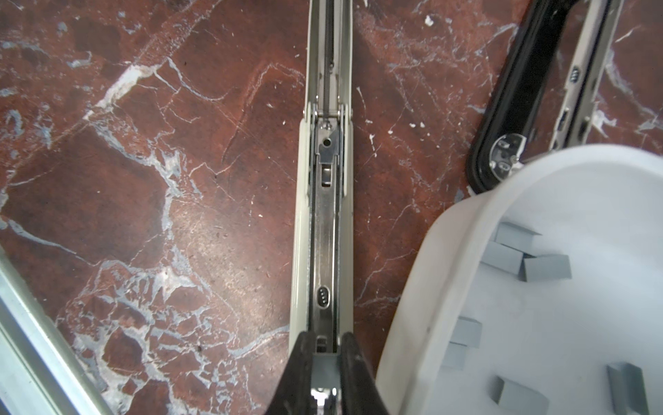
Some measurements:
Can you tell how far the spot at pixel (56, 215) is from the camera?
Roughly 141 mm
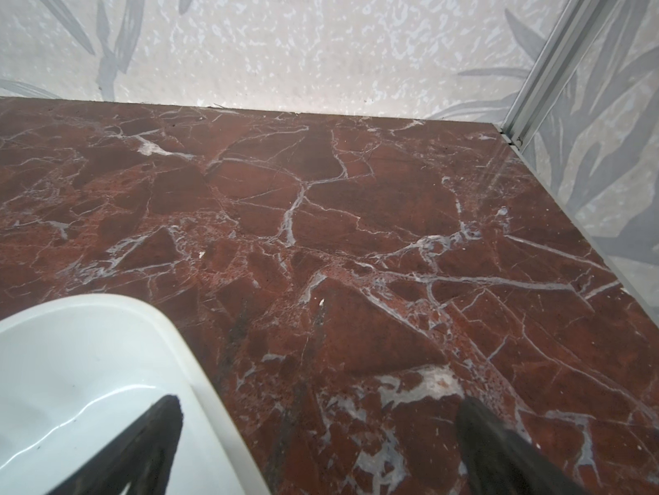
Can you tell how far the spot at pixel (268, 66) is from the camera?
Roughly 378 mm
